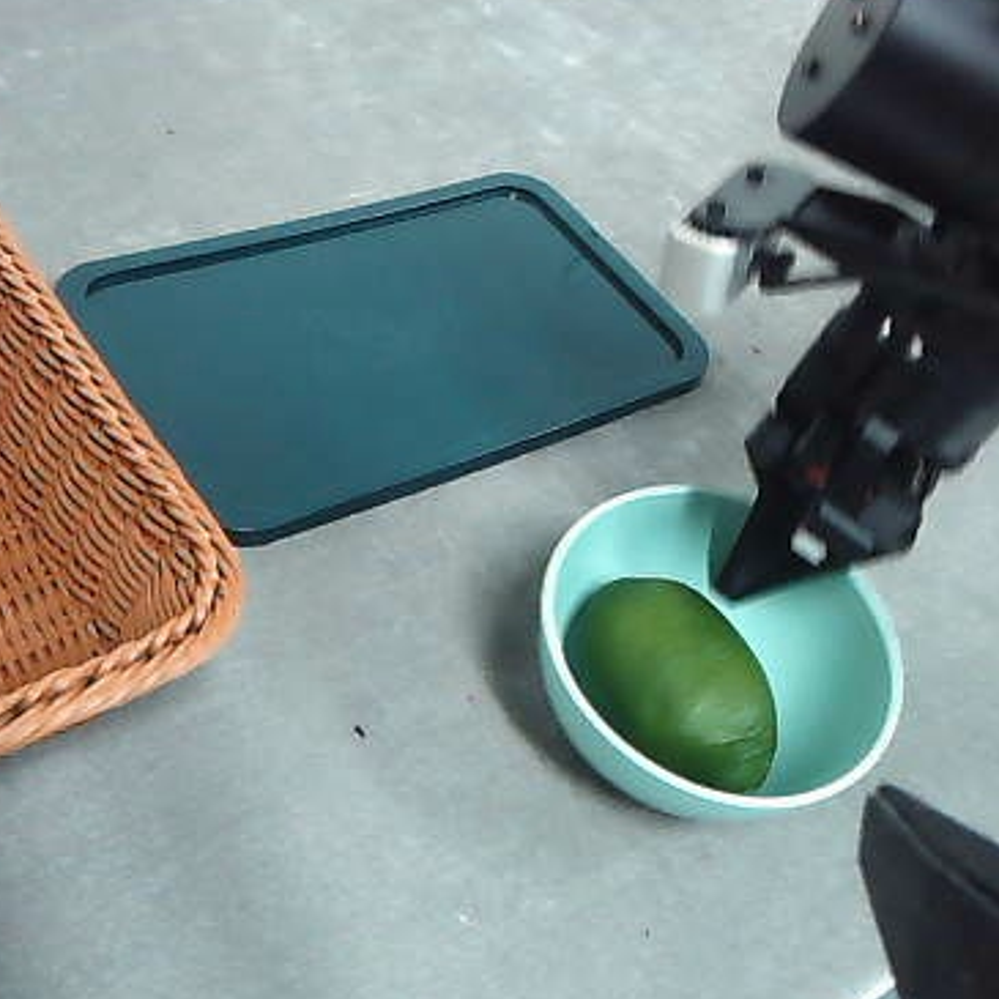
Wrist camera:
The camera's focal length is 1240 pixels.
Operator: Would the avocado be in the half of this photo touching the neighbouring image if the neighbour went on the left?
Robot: no
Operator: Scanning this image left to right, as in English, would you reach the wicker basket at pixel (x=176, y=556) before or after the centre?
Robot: before
